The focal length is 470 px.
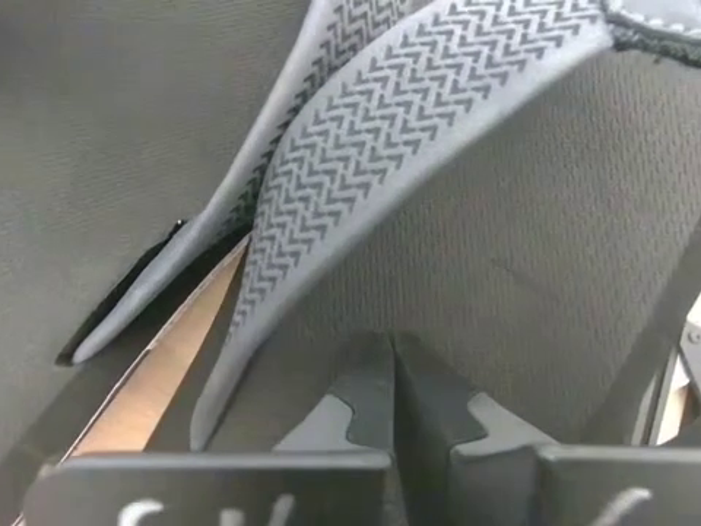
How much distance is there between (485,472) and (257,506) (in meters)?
0.027

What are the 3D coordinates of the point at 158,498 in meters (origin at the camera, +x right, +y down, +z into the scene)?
(-0.014, 0.018, 0.035)

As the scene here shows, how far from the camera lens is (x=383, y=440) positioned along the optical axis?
60 mm

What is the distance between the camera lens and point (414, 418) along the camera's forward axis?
0.077 metres

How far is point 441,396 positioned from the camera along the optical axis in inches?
2.89

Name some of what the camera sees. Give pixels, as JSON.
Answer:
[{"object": "toe post", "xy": [650, 19]}, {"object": "thong strap", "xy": [365, 146]}]

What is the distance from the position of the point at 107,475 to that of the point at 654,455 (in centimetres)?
4.1

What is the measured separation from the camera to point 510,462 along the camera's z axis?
46 millimetres

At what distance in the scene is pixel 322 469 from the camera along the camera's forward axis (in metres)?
0.035

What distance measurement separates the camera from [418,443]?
0.075 m

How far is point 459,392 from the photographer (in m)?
0.075

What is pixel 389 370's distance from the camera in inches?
3.31

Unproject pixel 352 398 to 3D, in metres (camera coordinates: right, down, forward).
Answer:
(0.000, 0.021, 0.072)

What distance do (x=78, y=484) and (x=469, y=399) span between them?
0.054 meters
